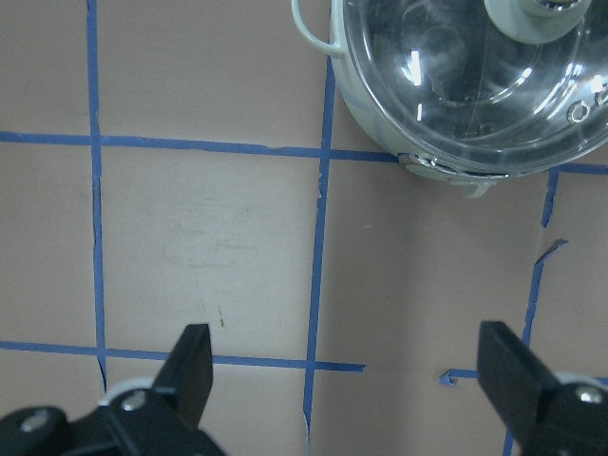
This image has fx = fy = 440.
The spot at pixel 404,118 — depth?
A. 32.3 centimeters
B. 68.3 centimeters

A.

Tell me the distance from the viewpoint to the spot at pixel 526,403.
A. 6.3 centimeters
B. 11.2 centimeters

B.

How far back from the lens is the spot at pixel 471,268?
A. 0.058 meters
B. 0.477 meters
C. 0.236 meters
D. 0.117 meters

B.

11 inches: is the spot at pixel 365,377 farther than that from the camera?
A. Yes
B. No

A.

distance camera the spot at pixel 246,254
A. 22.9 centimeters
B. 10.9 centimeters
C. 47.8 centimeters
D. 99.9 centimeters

C.

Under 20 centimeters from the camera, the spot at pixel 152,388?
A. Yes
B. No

A.

